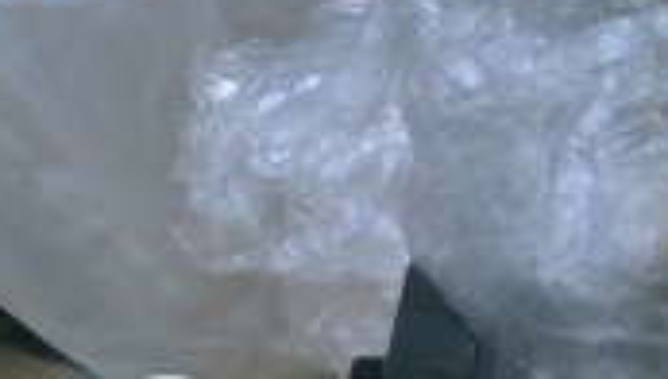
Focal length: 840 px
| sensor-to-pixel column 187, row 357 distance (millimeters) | 288 |
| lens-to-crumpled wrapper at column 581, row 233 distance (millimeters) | 80 |
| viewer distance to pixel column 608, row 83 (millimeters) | 83 |
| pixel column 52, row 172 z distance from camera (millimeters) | 225 |
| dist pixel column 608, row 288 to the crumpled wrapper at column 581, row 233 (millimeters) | 6 |
